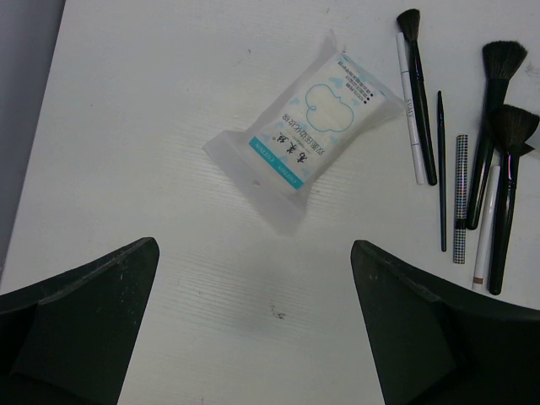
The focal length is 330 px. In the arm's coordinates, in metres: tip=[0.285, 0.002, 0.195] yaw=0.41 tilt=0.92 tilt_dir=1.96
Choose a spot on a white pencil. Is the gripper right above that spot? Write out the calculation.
White pencil: pixel (402, 54)
Spot straight below the gripper: (256, 231)
Gap right in the image ≈ 0.144 m
Gap up in the image ≈ 0.178 m
Image right, in the arm's axes = (cos(yaw), sin(yaw)) = (cos(0.41), sin(0.41)) = (0.917, 0.399)
Image up, in the arm's axes = (-sin(yaw), cos(yaw)) = (-0.399, 0.917)
Move = gap right · image right + gap up · image up = 0.144 · (0.917, 0.399) + 0.178 · (-0.399, 0.917) = (0.061, 0.221) m
Goal = tip + move = (0.285, 0.002) + (0.061, 0.221) = (0.346, 0.223) m
Length of the move = √(0.061² + 0.221²) = 0.229 m
Lined up (within 0.02 m)? 0.229 ≥ 0.02, so no
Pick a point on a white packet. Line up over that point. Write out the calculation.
White packet: pixel (274, 160)
Spot straight below the gripper: (256, 231)
Gap right in the image ≈ 0.016 m
Gap up in the image ≈ 0.065 m
Image right, in the arm's axes = (cos(yaw), sin(yaw)) = (cos(0.41), sin(0.41)) = (0.917, 0.399)
Image up, in the arm's axes = (-sin(yaw), cos(yaw)) = (-0.399, 0.917)
Move = gap right · image right + gap up · image up = 0.016 · (0.917, 0.399) + 0.065 · (-0.399, 0.917) = (-0.011, 0.066) m
Goal = tip + move = (0.285, 0.002) + (-0.011, 0.066) = (0.274, 0.068) m
Length of the move = √((-0.011)² + 0.066²) = 0.067 m
Lined up to begin with (within 0.02 m)? 0.067 ≥ 0.02, so no
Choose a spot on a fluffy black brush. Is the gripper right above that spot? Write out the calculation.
Fluffy black brush: pixel (512, 126)
Spot straight below the gripper: (256, 231)
Gap right in the image ≈ 0.243 m
Gap up in the image ≈ 0.104 m
Image right, in the arm's axes = (cos(yaw), sin(yaw)) = (cos(0.41), sin(0.41)) = (0.917, 0.399)
Image up, in the arm's axes = (-sin(yaw), cos(yaw)) = (-0.399, 0.917)
Move = gap right · image right + gap up · image up = 0.243 · (0.917, 0.399) + 0.104 · (-0.399, 0.917) = (0.181, 0.192) m
Goal = tip + move = (0.285, 0.002) + (0.181, 0.192) = (0.466, 0.194) m
Length of the move = √(0.181² + 0.192²) = 0.264 m
Lined up (within 0.02 m)? 0.264 ≥ 0.02, so no
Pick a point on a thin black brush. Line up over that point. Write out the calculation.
Thin black brush: pixel (409, 18)
Spot straight below the gripper: (256, 231)
Gap right in the image ≈ 0.148 m
Gap up in the image ≈ 0.209 m
Image right, in the arm's axes = (cos(yaw), sin(yaw)) = (cos(0.41), sin(0.41)) = (0.917, 0.399)
Image up, in the arm's axes = (-sin(yaw), cos(yaw)) = (-0.399, 0.917)
Move = gap right · image right + gap up · image up = 0.148 · (0.917, 0.399) + 0.209 · (-0.399, 0.917) = (0.052, 0.251) m
Goal = tip + move = (0.285, 0.002) + (0.052, 0.251) = (0.337, 0.253) m
Length of the move = √(0.052² + 0.251²) = 0.256 m
Lined up to begin with (within 0.02 m)? 0.256 ≥ 0.02, so no
